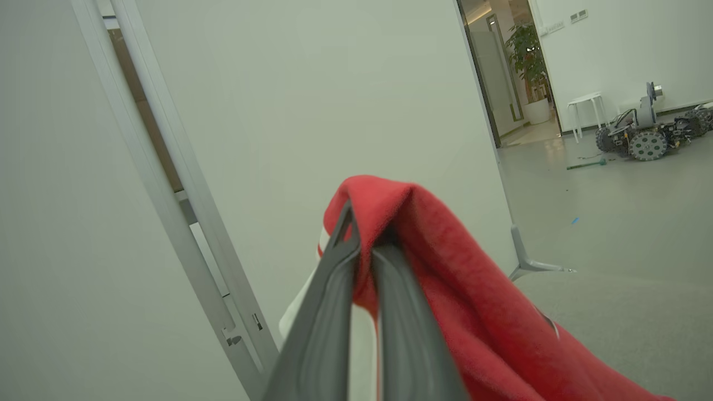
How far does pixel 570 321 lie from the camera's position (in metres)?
0.40

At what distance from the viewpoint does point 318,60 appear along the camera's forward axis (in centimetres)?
63.4

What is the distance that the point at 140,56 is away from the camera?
448mm

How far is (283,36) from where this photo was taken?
591 millimetres

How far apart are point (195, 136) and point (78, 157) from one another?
170 mm

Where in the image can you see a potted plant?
[526,50]

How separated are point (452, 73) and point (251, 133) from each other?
70.3 cm

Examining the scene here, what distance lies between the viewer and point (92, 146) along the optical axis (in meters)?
0.41

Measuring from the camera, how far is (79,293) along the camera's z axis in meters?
0.39

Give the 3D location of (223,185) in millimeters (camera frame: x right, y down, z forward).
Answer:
(-248, -11, 507)

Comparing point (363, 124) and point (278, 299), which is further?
point (363, 124)

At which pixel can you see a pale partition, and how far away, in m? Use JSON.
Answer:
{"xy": [334, 84], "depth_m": 0.654}

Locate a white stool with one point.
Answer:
(585,99)

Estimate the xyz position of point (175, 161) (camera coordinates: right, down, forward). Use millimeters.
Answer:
(-317, -54, 470)

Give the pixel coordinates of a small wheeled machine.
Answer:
(640,134)

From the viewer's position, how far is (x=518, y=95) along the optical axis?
13.119 ft

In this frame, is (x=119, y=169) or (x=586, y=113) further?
(x=586, y=113)

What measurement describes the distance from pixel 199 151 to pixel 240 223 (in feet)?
0.50

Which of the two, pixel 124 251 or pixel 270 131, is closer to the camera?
pixel 124 251

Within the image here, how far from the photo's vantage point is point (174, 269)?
46.2 cm

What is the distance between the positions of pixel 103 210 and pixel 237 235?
207 millimetres
